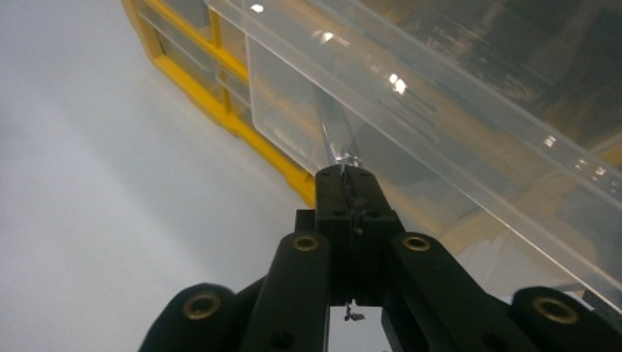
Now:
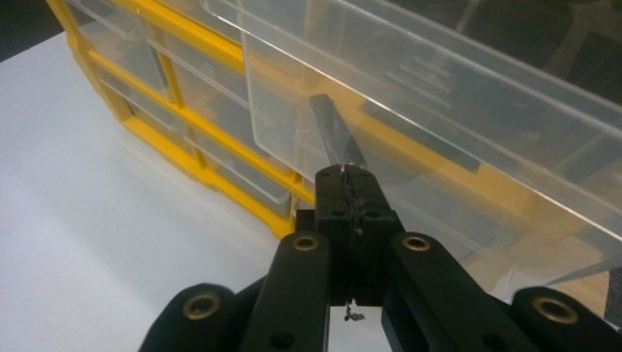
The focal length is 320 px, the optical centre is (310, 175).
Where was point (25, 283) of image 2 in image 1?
[57, 197]
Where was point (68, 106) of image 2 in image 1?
[100, 37]
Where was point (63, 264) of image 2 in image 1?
[91, 185]
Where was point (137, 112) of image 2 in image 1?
[169, 50]
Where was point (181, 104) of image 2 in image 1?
[218, 45]
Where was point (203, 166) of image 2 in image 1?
[227, 111]
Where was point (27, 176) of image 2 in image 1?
[59, 100]
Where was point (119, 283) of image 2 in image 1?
[141, 209]
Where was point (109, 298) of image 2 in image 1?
[131, 220]
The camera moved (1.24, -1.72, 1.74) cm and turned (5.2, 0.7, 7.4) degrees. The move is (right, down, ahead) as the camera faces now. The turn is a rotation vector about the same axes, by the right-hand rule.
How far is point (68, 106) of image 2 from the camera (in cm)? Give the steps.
In image 1: (100, 37)
Lens distortion: small
With the camera's turn undone = (100, 37) rotated by (-5.2, -0.7, -7.4) degrees = (87, 97)
Disparity in x = 87 - 68 = 19 px
Pixels from centre = 87 - 310 = -223 px
Depth = (focal length · move right - pixels from centre · move ahead) / disparity = (320 · 1.24 - (-223) · 1.74) / 19 = (396.8 - (-388.02)) / 19 = 784.82 / 19 = 41.3 cm
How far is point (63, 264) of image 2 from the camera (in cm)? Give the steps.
In image 1: (91, 185)
Lens distortion: small
With the camera's turn undone = (91, 185) rotated by (-5.2, -0.7, -7.4) degrees = (88, 243)
Disparity in x = 88 - 63 = 25 px
Pixels from centre = 88 - 310 = -222 px
Depth = (focal length · move right - pixels from centre · move ahead) / disparity = (320 · 1.24 - (-222) · 1.74) / 25 = (396.8 - (-386.28)) / 25 = 783.08 / 25 = 31.3 cm
